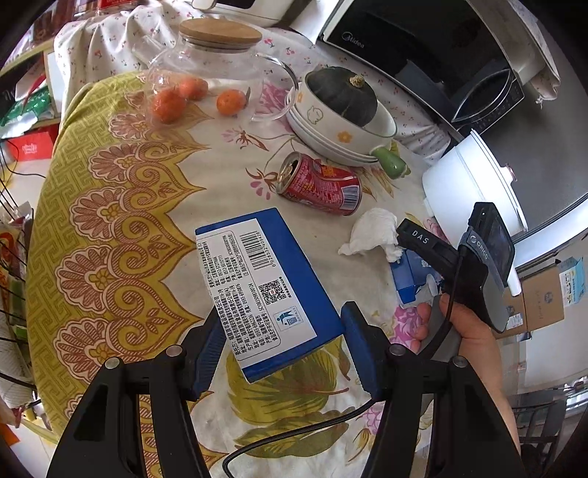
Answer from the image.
Please compare pixel (387, 226) and pixel (273, 310) and say which is nearer to the camera. Pixel (273, 310).
Which is the more faraway one, pixel (130, 215) or pixel (336, 77)? Pixel (336, 77).
Which is nearer to us in this shot, pixel (284, 389) or pixel (438, 166)? Pixel (284, 389).
How far from pixel (284, 389) is pixel (135, 89)? 38.9cm.
